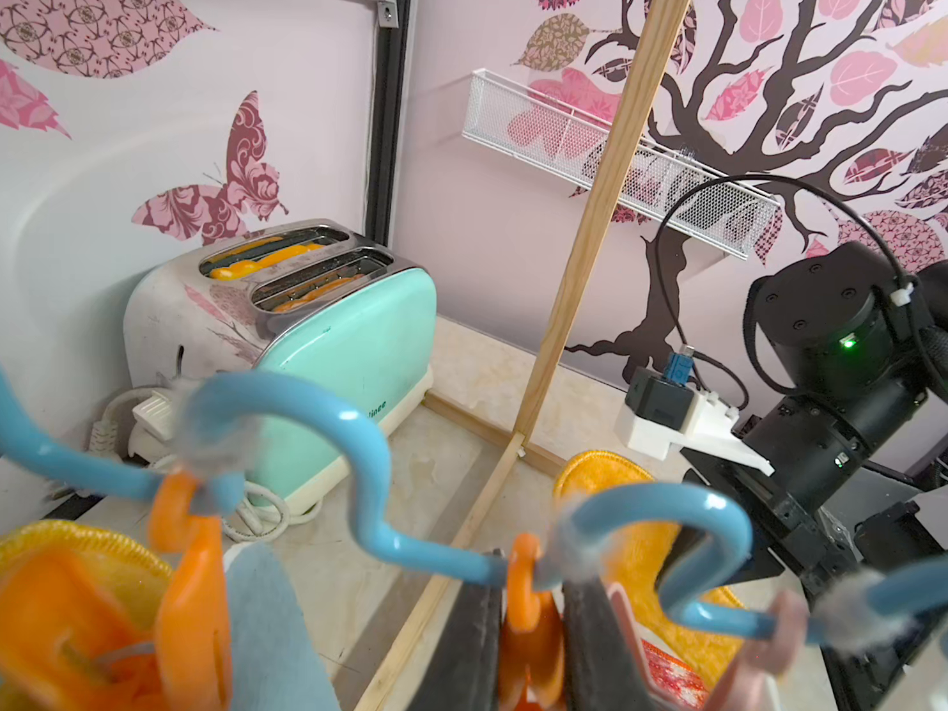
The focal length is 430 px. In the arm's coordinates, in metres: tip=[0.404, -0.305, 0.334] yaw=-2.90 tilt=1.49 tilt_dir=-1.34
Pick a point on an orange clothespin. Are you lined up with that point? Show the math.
Orange clothespin: at (526, 632)
Going straight down, the gripper lands at: (525, 577)
Gap right in the image: about -0.003 m
Gap up in the image: about -0.016 m
Image right, in the arm's axes = (cos(yaw), sin(yaw)) = (cos(-2.90), sin(-2.90)) = (-0.971, -0.239)
Image up, in the arm's axes = (-sin(yaw), cos(yaw)) = (0.239, -0.971)
Move = gap right * image right + gap up * image up = -0.003 * (-0.971, -0.239) + (-0.016) * (0.239, -0.971) = (-0.001, 0.016) m
New position = tip + move = (0.404, -0.305) + (-0.001, 0.016) = (0.403, -0.289) m
Distance to move = sqrt((-0.001)^2 + 0.016^2) = 0.016 m
Lined up (within 0.02 m)? 0.016 < 0.02, so yes
